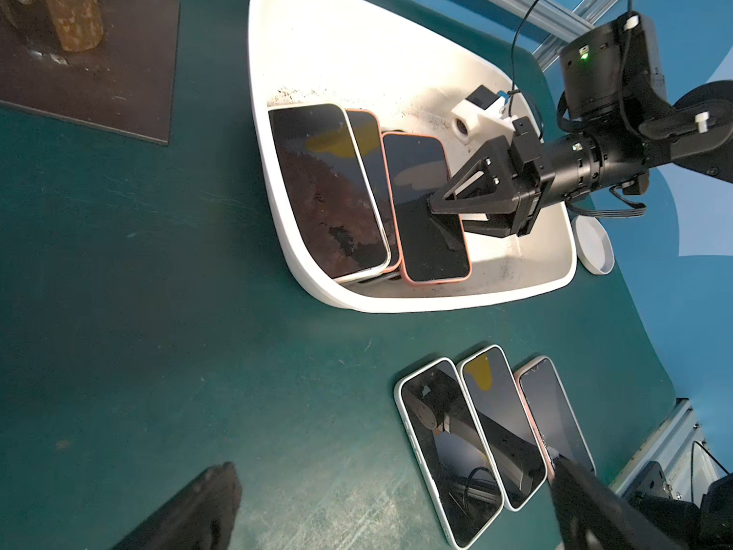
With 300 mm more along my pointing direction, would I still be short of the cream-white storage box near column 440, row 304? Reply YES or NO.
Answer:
NO
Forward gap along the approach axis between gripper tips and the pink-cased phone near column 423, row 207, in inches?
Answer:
10.1 in
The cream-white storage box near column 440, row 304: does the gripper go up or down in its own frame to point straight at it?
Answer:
down
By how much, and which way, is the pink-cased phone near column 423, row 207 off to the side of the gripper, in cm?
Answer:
right 2.7 cm
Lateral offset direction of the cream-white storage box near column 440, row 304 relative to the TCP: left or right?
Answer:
right
